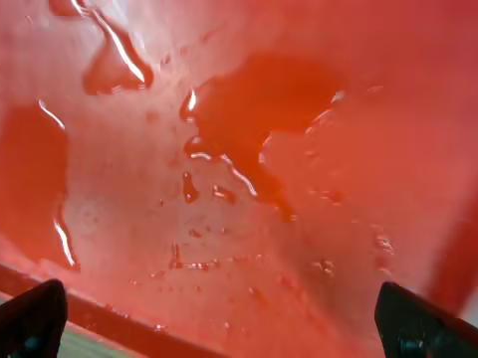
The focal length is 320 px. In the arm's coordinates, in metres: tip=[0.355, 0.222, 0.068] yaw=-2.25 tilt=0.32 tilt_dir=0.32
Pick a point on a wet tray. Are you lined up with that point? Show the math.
Wet tray: at (324, 229)
Going straight down, the gripper lands at: (262, 207)
Offset right in the image ≈ 0.031 m
Offset up in the image ≈ -0.008 m
Image right, in the arm's axes = (cos(yaw), sin(yaw)) = (cos(-2.25), sin(-2.25)) = (-0.628, -0.778)
Image up, in the arm's axes = (-sin(yaw), cos(yaw)) = (0.778, -0.628)
Move = offset right × image right + offset up × image up = 0.031 × (-0.628, -0.778) + (-0.008) × (0.778, -0.628) = (-0.026, -0.019) m
Goal = tip + move = (0.355, 0.222) + (-0.026, -0.019) = (0.329, 0.203) m
Distance to move = √((-0.026)² + (-0.019)²) = 0.032 m
Lined up (within 0.02 m)? 0.032 ≥ 0.02, so no
